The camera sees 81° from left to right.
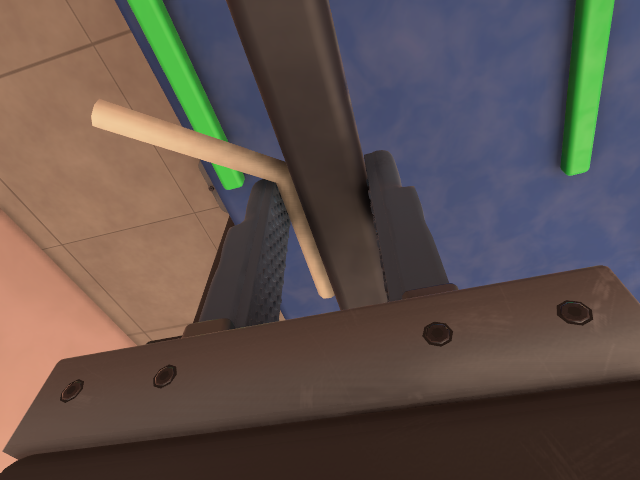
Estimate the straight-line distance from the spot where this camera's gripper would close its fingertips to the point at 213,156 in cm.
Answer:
4.5

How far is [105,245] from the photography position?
1.521m

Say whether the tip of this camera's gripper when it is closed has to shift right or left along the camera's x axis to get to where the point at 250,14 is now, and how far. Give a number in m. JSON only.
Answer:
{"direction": "left", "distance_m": 0.020}

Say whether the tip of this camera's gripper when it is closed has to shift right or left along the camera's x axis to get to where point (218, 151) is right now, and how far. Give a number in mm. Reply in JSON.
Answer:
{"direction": "left", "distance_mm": 39}

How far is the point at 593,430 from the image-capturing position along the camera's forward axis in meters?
0.045

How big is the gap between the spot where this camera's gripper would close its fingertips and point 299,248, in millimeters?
394

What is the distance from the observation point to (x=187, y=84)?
37.7 centimetres

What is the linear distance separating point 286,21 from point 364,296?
10.9cm

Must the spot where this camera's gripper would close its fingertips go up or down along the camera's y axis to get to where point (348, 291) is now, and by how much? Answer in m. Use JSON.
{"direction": "down", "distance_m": 0.044}

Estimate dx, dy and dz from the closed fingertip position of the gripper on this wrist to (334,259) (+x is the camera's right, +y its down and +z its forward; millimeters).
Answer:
(4, 30, -4)

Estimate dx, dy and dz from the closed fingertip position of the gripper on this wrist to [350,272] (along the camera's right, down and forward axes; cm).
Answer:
(1.0, 3.6, 0.1)

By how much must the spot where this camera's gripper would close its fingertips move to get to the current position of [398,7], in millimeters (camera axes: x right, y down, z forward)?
(72, -197, 199)

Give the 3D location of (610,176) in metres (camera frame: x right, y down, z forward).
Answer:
(0.361, -0.079, 0.464)

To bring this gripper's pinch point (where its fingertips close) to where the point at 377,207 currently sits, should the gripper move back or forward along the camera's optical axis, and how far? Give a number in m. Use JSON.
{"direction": "back", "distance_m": 0.038}

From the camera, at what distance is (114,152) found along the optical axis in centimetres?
125.8

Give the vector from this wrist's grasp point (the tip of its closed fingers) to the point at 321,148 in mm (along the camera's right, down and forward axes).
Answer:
(-2, -7, -34)

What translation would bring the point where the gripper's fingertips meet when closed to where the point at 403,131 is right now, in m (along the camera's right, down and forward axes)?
(0.094, -0.103, 0.277)

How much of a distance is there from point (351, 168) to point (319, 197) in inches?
0.61

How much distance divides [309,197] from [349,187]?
1.5 cm

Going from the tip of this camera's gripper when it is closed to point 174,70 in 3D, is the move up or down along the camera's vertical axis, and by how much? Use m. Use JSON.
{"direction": "up", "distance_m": 0.146}
